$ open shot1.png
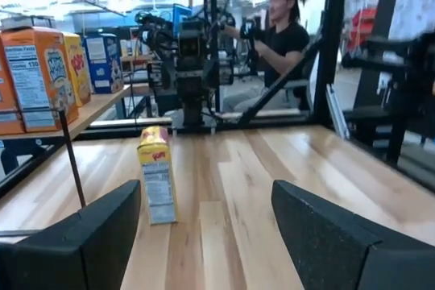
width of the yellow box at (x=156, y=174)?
1.5 inches
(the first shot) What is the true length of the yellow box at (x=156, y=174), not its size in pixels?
5.6 inches
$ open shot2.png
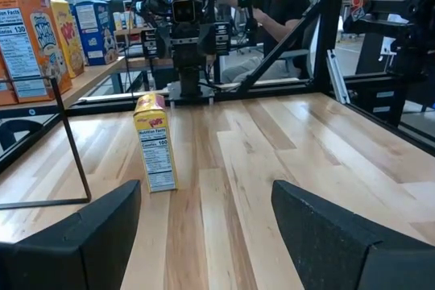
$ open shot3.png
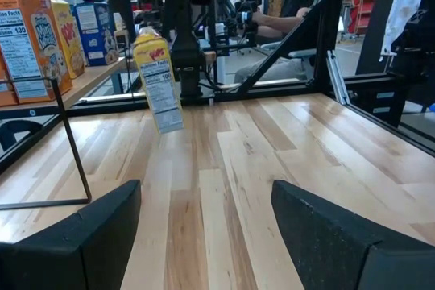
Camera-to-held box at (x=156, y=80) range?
12.8 inches
